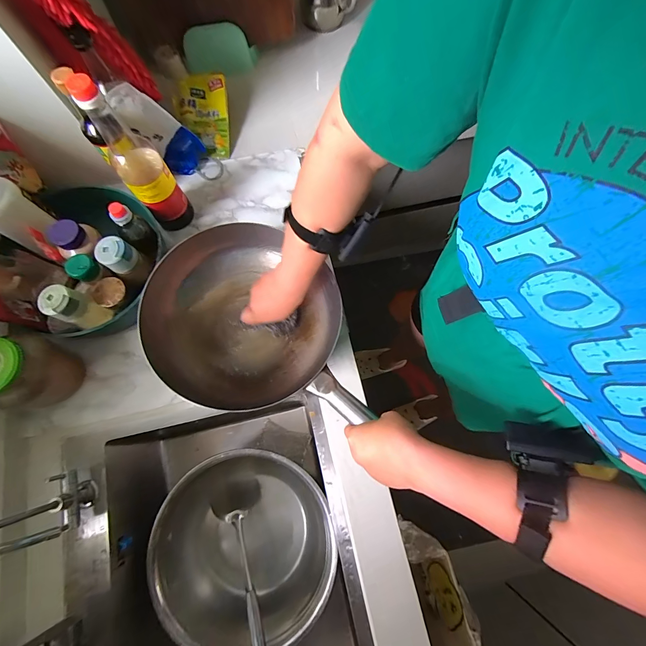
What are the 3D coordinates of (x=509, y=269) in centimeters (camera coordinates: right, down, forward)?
(12.5, -3.6, 21.5)

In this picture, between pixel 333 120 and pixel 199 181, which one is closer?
pixel 333 120

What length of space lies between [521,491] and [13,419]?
755mm

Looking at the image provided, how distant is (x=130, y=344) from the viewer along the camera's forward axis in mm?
596

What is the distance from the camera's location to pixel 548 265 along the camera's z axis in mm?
193

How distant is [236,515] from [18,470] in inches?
14.65

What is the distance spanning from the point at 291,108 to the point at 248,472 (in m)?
0.913

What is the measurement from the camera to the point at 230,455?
609mm

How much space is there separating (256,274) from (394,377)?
3.445 ft

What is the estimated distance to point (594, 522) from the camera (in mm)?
252

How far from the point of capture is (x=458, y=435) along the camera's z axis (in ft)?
3.819

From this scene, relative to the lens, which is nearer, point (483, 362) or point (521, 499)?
point (521, 499)

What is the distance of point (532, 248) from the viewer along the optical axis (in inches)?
7.72

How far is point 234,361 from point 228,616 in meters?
0.424

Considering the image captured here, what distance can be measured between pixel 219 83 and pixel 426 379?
1315 millimetres

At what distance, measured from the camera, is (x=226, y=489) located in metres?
0.662

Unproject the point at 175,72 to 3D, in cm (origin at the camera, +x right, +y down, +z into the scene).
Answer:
(-31.4, -53.2, 67.7)

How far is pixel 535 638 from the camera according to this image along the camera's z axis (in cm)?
77.9

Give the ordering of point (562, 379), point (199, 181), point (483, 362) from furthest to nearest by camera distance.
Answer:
point (199, 181)
point (483, 362)
point (562, 379)

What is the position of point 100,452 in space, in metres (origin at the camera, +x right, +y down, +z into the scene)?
(-0.408, 0.238, 0.586)

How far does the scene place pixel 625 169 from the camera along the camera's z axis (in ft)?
0.486

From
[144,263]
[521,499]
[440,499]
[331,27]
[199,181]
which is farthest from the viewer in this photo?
[331,27]

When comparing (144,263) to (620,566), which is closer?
(620,566)
